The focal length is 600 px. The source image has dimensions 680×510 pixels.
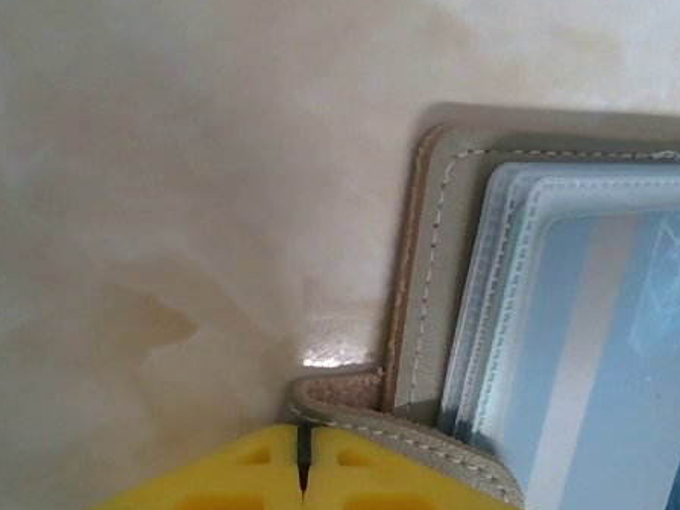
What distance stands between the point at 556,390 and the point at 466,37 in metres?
0.059

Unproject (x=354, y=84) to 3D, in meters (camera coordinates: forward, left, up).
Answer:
(0.079, -0.002, 0.023)

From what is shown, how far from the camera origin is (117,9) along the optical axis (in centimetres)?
6.4

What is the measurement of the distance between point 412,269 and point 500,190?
17mm

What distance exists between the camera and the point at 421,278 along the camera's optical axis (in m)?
0.090

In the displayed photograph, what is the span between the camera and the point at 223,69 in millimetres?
71

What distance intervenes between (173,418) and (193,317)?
0.017m

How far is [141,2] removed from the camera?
0.065 meters

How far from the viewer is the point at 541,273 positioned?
0.298 ft

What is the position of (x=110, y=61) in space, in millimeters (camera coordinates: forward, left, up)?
(66, 26, 22)

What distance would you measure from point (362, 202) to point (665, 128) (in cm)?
5.7

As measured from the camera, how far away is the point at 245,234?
8.1cm

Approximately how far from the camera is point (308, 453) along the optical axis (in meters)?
0.080

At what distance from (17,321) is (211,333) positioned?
25mm

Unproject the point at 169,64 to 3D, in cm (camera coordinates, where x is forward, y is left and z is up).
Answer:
(6.9, 2.0, 2.2)

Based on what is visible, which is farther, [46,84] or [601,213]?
[601,213]

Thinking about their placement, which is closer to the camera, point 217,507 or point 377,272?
point 217,507

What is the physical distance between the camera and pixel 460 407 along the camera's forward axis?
0.097m

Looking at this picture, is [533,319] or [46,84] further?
[533,319]

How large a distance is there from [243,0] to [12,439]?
0.065 m

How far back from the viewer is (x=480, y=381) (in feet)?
0.310
